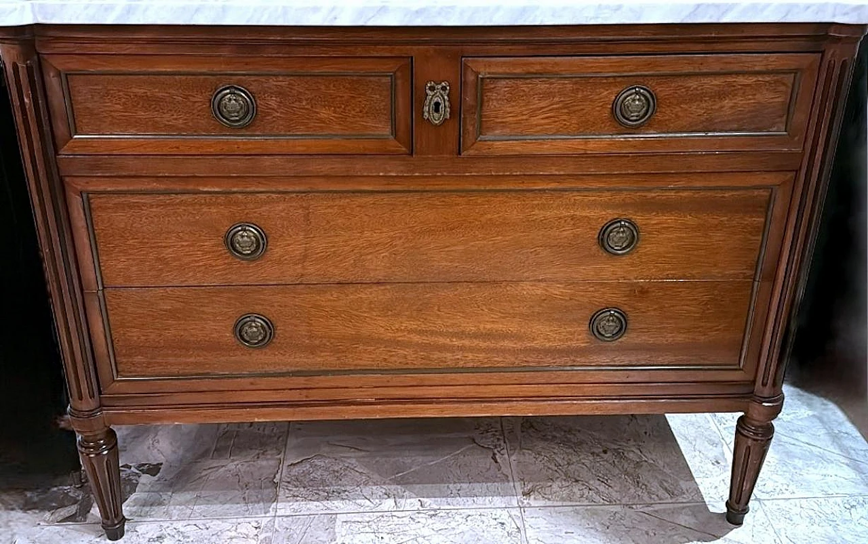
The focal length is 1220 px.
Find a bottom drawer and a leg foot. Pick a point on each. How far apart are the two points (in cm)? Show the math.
Bottom drawer: pixel (422, 328), depth ≈ 193.2 cm
Leg foot: pixel (751, 454), depth ≈ 205.1 cm
Offset across the image ≈ 59.1 cm
Depth offset = 205.1 − 193.2 = 11.9 cm
Distance = √(offset across the image² + depth offset²) = √(59.1² + 11.9²) = 60.3 cm
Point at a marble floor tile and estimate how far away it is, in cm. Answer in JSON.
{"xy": [395, 465], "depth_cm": 226.3}
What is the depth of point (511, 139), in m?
1.79
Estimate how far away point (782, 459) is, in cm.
230.4
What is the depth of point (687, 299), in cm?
192.7
